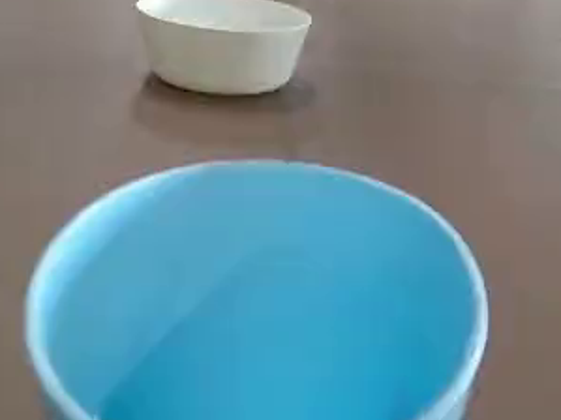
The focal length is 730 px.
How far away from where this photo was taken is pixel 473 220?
0.34 metres

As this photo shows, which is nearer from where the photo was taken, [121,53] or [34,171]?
[34,171]

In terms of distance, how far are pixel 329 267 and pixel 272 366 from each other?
0.03m

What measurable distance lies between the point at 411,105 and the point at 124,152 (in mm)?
211

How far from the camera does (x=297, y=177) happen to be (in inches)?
5.56

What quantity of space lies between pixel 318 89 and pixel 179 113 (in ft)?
0.38

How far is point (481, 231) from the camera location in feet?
1.08

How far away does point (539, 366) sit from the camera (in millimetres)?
241

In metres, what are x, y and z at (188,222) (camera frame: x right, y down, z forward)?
(-0.017, 0.002, 0.140)

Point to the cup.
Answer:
(259, 353)

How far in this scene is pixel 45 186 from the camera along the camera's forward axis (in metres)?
0.33

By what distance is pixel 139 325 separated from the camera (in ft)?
0.46

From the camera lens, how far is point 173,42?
464mm

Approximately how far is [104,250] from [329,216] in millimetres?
43

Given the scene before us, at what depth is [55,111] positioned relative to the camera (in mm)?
420

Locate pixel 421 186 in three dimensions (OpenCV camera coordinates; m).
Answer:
(0.072, -0.012, 0.369)

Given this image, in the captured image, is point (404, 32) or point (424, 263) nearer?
point (424, 263)

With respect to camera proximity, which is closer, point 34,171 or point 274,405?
point 274,405
